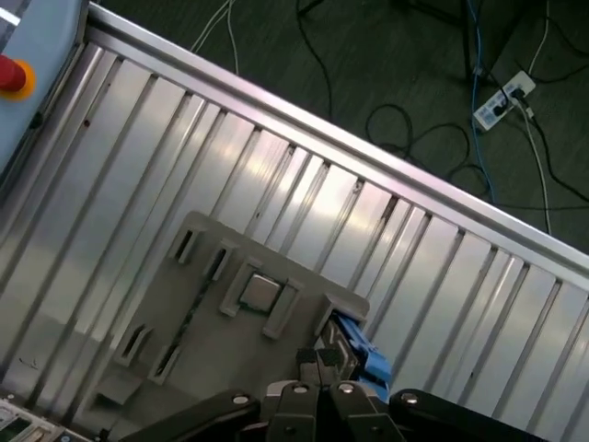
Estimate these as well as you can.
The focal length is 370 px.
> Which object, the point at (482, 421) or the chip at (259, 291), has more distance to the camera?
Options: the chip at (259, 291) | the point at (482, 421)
the chip at (259, 291)
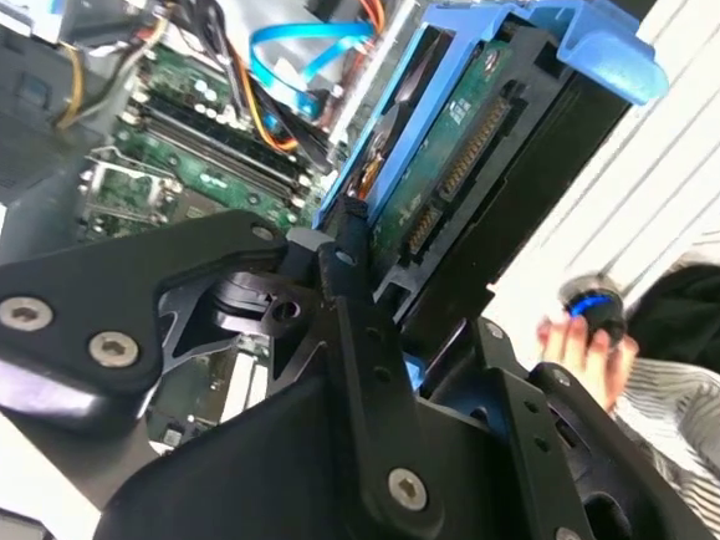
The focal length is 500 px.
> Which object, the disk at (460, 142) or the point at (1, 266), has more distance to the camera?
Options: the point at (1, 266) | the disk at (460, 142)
the disk at (460, 142)
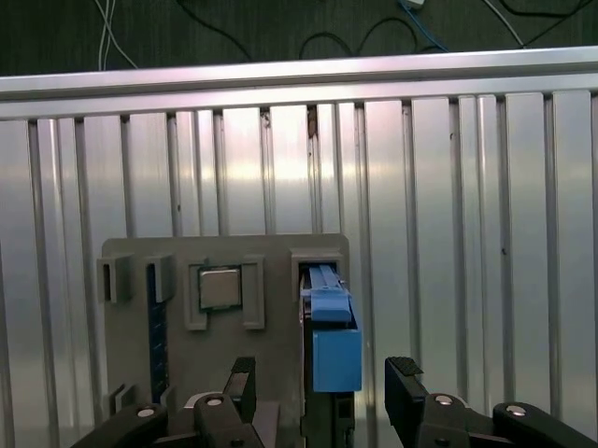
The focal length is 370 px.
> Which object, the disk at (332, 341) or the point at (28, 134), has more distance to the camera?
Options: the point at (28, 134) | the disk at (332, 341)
the point at (28, 134)
